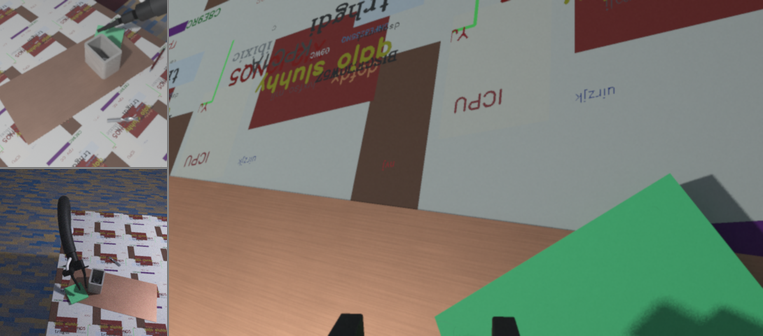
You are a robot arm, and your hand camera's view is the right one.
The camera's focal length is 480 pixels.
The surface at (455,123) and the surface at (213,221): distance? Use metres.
roughly 0.163 metres
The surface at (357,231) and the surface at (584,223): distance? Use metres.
roughly 0.106 metres
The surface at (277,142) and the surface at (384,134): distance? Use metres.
roughly 0.081 metres
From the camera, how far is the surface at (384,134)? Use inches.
roughly 9.6 inches
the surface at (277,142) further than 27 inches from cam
no
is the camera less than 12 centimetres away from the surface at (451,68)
no
